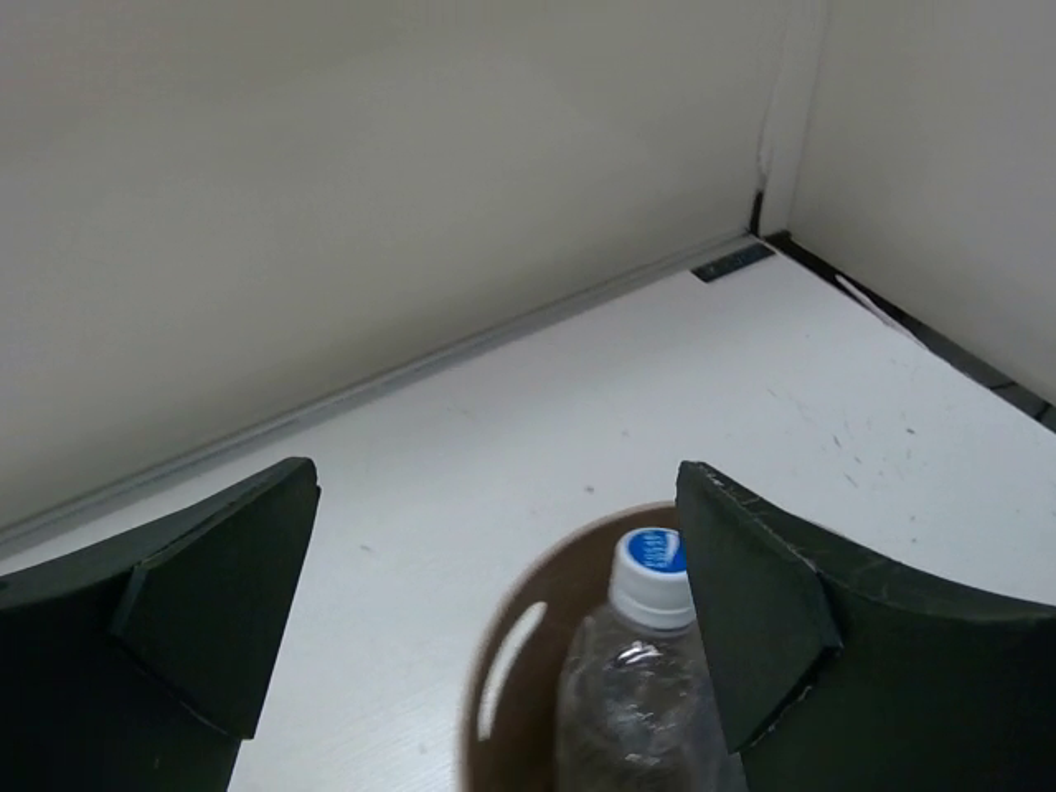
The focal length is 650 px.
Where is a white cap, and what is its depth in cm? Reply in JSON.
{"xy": [650, 593], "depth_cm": 21.2}
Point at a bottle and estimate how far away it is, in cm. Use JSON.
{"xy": [636, 700], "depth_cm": 22.7}
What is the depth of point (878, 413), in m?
0.61
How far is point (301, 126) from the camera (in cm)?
52.9
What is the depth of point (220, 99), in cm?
49.1
